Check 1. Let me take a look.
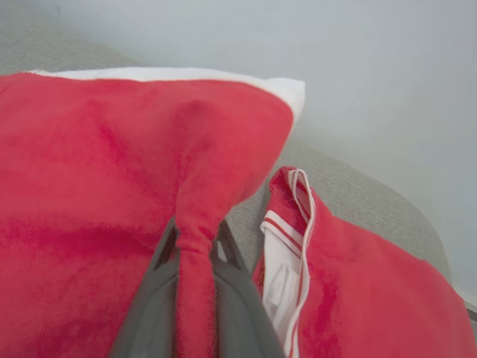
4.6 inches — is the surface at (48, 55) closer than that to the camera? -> no
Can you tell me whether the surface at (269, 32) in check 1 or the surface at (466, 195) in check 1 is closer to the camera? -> the surface at (269, 32) in check 1
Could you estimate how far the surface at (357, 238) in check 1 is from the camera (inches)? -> 11.0 inches
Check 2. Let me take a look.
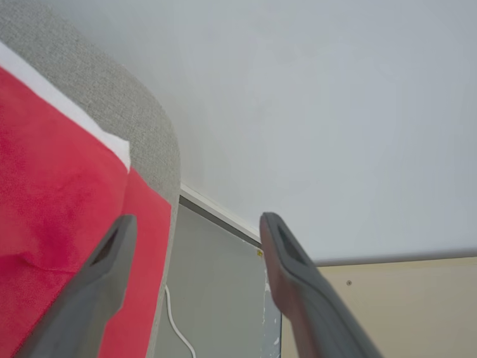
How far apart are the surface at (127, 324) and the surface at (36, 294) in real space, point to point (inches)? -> 2.4 inches
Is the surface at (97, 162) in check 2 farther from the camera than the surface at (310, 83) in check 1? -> no
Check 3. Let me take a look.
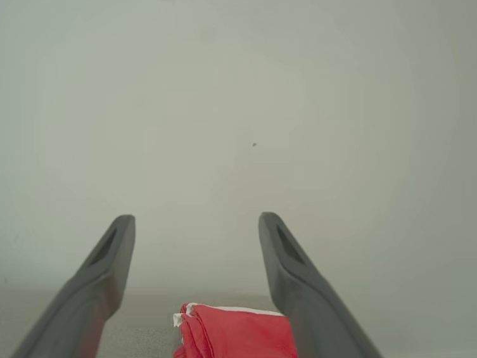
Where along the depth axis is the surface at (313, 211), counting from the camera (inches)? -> 23.9 inches
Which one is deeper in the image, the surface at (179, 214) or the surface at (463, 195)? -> the surface at (463, 195)
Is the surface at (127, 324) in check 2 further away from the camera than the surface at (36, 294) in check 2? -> yes
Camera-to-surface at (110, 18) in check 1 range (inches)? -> 16.2 inches
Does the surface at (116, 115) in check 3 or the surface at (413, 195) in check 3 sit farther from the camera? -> the surface at (413, 195) in check 3
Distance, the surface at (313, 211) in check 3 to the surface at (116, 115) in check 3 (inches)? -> 15.5 inches
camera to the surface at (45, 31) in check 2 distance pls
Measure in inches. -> 8.6 inches
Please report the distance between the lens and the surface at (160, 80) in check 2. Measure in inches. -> 17.3 inches
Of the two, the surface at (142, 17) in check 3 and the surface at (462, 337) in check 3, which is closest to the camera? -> the surface at (142, 17) in check 3
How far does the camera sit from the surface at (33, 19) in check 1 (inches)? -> 10.5 inches
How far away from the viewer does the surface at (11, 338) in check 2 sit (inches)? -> 4.8 inches
